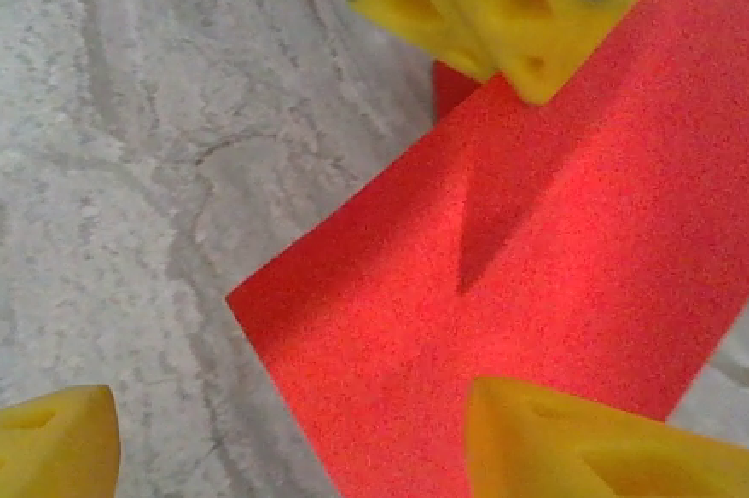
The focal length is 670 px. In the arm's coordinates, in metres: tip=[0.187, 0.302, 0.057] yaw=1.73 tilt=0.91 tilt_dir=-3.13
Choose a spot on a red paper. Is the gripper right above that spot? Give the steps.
Red paper: pixel (574, 246)
Spot straight below the gripper: (255, 435)
Error right in the picture: about 0.053 m
Error up in the picture: about 0.029 m
Picture right, in the arm's axes = (cos(yaw), sin(yaw)) = (cos(1.73), sin(1.73)) = (-0.159, 0.987)
Picture up, in the arm's axes = (-sin(yaw), cos(yaw)) = (-0.987, -0.159)
Move = error right * picture right + error up * picture up = 0.053 * (-0.159, 0.987) + 0.029 * (-0.987, -0.159) = (-0.037, 0.048) m
Target = tip + move = (0.187, 0.302) + (-0.037, 0.048) = (0.150, 0.350) m
Length of the move = sqrt((-0.037)^2 + 0.048^2) = 0.061 m
Lined up (within 0.02 m)? 0.061 >= 0.02, so no
